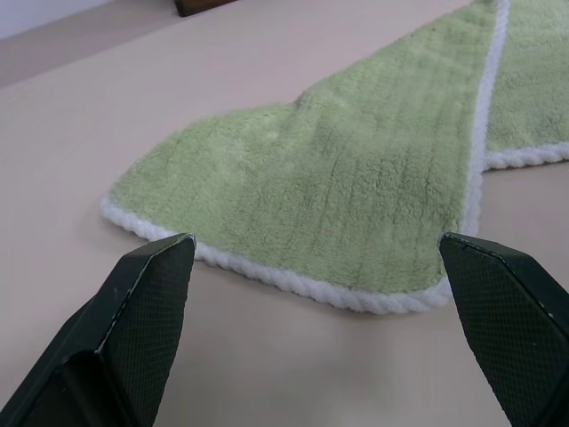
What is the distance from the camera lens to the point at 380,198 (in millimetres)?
171

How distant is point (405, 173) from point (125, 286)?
152 millimetres

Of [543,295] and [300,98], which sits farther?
[300,98]

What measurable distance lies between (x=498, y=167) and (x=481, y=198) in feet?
0.09

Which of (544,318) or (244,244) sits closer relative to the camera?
(544,318)

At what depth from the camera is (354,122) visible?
0.711ft

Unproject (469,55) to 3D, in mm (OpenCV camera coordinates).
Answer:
(141, -122, 265)

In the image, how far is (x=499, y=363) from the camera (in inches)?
2.94

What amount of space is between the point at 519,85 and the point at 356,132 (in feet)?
0.40

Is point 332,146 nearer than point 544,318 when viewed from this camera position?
No

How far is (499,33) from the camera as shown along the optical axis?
0.28 metres

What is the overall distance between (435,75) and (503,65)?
47 mm

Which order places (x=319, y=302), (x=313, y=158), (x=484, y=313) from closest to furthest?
1. (x=484, y=313)
2. (x=319, y=302)
3. (x=313, y=158)

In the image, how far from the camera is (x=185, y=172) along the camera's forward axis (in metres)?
0.20

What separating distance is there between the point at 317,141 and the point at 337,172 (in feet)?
0.10

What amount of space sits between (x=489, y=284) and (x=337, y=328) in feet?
0.23

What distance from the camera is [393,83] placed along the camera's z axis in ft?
0.84

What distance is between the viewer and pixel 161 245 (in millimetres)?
85

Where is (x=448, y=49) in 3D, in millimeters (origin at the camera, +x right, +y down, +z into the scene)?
(130, -132, 276)

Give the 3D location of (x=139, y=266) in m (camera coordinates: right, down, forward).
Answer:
(-0.029, 0.010, 0.070)

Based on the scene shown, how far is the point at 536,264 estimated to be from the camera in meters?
0.07

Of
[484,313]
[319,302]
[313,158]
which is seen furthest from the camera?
[313,158]

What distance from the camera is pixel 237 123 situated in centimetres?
22.4
